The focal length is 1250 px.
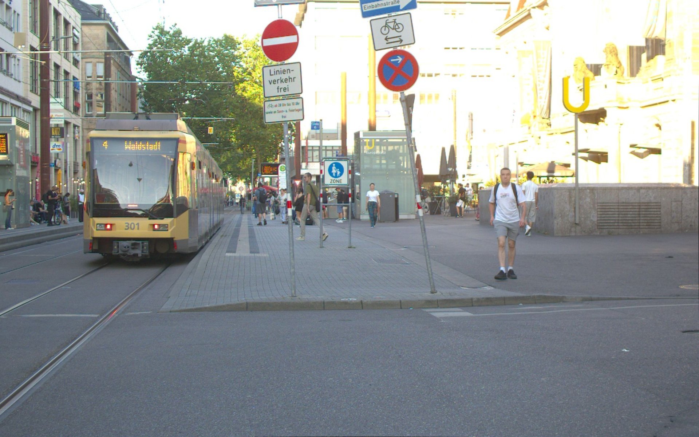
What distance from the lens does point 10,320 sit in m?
15.5

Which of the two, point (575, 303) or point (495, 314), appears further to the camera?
point (575, 303)

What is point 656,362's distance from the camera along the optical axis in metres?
11.1

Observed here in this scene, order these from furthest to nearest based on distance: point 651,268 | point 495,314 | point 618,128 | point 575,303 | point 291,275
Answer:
point 618,128
point 651,268
point 291,275
point 575,303
point 495,314

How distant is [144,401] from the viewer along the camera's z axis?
366 inches

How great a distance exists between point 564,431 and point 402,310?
825 centimetres

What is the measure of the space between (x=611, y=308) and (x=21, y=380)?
8673 millimetres

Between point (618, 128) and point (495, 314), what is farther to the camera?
point (618, 128)

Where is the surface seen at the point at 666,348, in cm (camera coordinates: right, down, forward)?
(315, 131, 1229)

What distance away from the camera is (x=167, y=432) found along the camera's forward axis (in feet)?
26.7

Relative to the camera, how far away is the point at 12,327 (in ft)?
47.9

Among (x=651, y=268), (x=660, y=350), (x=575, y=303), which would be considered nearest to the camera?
(x=660, y=350)

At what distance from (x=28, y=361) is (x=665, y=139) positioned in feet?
193

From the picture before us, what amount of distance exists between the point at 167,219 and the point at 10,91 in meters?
52.4

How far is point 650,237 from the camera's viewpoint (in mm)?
33503

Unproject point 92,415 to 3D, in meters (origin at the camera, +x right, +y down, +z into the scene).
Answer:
(-1.77, 1.39, 8.69)

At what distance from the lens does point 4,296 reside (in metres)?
19.0

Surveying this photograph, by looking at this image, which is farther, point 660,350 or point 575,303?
point 575,303

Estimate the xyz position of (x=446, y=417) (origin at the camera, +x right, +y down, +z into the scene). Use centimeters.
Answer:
(68, 138, 847)

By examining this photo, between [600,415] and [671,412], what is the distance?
565 mm

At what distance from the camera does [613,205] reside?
1399 inches

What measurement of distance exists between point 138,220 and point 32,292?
6695mm

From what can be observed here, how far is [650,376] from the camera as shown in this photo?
1038 cm
